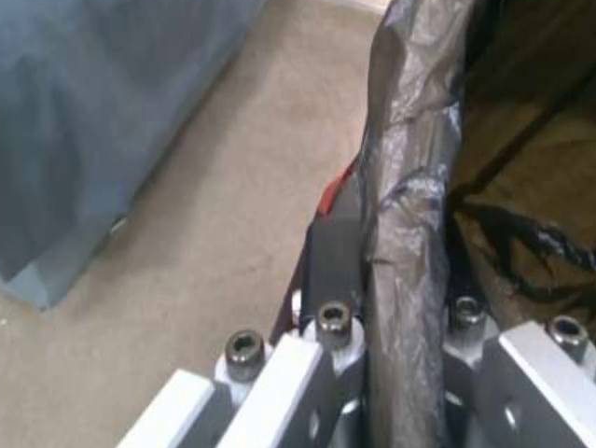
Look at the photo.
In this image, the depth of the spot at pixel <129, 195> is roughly 0.539m.
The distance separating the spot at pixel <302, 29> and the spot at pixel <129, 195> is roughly 0.593m.
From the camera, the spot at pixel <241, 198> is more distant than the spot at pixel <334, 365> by 0.614m.
